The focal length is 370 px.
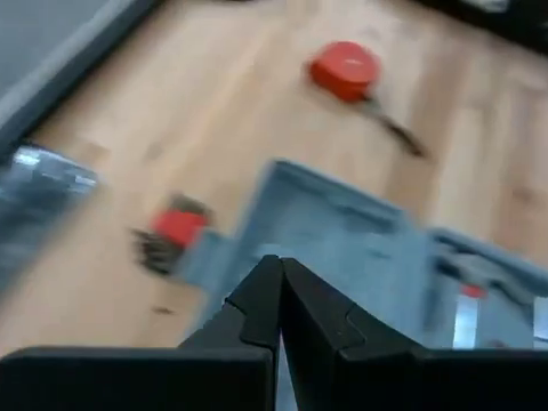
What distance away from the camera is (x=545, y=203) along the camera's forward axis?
0.36 metres

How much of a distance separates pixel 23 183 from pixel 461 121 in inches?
15.56

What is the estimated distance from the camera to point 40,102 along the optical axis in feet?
0.93

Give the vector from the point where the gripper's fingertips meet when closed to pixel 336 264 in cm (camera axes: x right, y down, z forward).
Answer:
(4.5, 2.4, 17.1)

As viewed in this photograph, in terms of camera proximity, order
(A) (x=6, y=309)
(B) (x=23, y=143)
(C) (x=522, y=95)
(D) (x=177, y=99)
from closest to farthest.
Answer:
(A) (x=6, y=309), (B) (x=23, y=143), (D) (x=177, y=99), (C) (x=522, y=95)

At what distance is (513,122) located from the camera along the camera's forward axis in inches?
15.63

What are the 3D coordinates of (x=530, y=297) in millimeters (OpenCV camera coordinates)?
(192, 69, 292)

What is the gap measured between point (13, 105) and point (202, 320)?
8.91 inches

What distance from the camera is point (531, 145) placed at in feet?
1.27

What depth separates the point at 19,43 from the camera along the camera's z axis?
1.020 ft

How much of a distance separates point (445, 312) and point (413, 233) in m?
0.06

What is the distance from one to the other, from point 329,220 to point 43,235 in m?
0.21

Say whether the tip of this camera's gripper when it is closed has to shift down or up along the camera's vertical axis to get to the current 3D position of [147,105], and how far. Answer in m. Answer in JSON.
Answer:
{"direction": "up", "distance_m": 0.107}

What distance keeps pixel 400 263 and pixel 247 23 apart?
0.28 meters

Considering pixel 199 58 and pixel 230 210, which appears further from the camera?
pixel 199 58

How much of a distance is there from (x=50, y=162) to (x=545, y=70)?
52.5 cm

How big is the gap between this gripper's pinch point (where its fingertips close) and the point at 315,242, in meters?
0.18

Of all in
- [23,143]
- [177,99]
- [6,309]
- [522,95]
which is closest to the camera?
[6,309]

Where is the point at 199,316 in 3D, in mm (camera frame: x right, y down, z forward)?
(-50, 75, 243)

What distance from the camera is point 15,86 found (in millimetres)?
290

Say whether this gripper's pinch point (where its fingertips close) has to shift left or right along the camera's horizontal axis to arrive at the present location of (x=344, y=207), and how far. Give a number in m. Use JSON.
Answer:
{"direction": "right", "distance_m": 0.054}

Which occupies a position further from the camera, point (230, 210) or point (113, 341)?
point (230, 210)

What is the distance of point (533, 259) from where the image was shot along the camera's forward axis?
32.5cm

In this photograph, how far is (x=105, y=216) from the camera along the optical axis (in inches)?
10.33

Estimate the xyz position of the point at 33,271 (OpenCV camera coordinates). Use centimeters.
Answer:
(-16.2, 4.4, 23.5)

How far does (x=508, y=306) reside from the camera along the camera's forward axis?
284 mm

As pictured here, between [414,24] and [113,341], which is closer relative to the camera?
[113,341]
